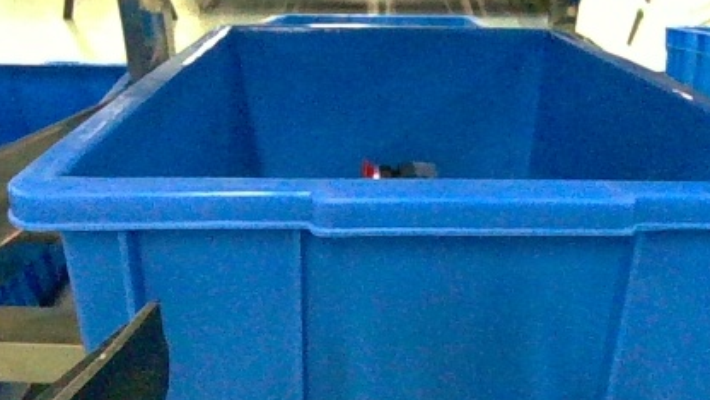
Measured left/right from the fingertips, the large blue bin at (497, 330) sits 3.8 centimeters right.
The forward distance from the fingertips along the gripper's pointing direction to the large blue bin at (497, 330) is 14.7 centimeters.
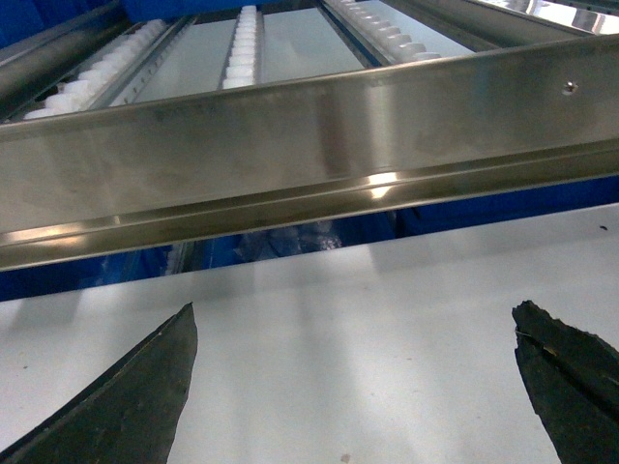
Measured left/right from the fingertips, the broad stainless-steel rail at (209, 164) sits 7.4 centimeters left.
The forward distance from the fingertips along the gripper's pointing direction to the broad stainless-steel rail at (209, 164) is 14.8 centimeters.
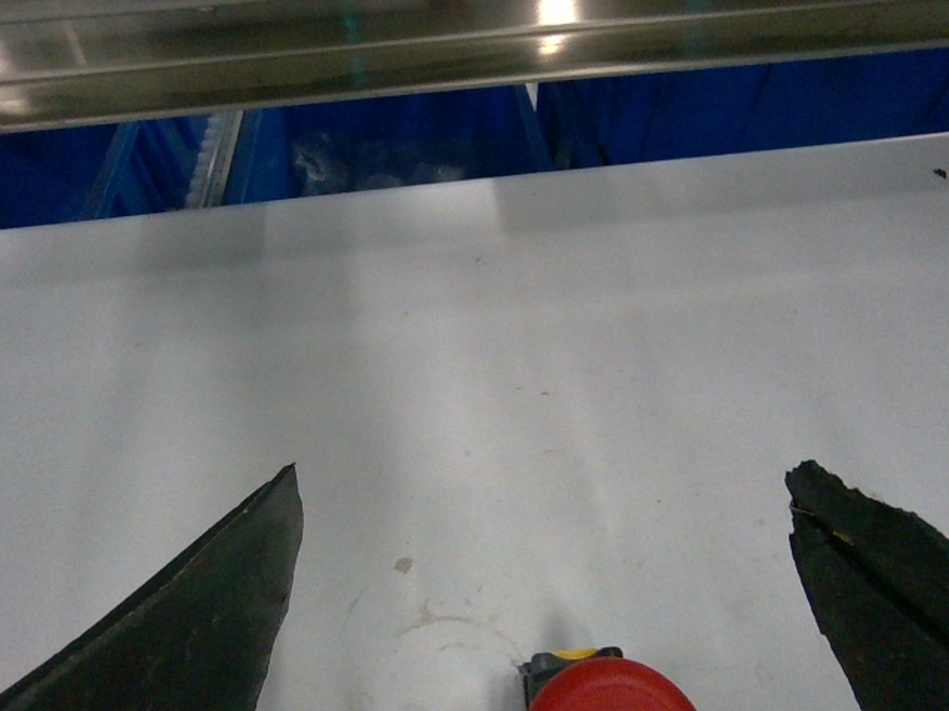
Measured left/right from the fingertips, the red button at (604, 682) sits 1.2 centimeters right.
